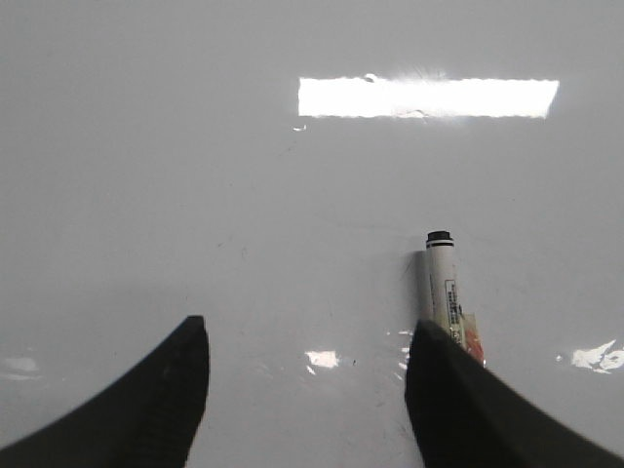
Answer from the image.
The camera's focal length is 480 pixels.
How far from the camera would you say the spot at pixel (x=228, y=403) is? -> 26.0 cm.
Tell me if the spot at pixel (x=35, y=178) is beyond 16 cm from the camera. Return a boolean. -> True
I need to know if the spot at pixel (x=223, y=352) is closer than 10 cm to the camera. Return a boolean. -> False
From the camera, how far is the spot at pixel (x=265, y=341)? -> 26.8 cm.
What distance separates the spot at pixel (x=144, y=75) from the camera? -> I'd say 29.6 cm.
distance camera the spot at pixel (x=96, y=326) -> It's 26.1 cm away.
